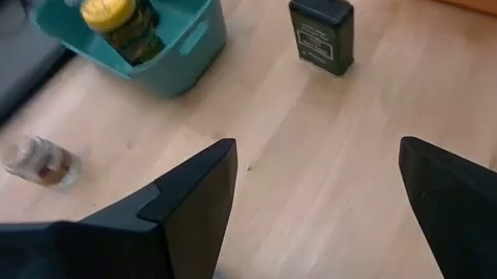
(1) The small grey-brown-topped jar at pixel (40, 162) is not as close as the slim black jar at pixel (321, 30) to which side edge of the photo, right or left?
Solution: Right
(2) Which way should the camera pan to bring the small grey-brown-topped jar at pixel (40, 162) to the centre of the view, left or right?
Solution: Left
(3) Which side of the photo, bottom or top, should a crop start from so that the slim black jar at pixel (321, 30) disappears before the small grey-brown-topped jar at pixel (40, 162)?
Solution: Top
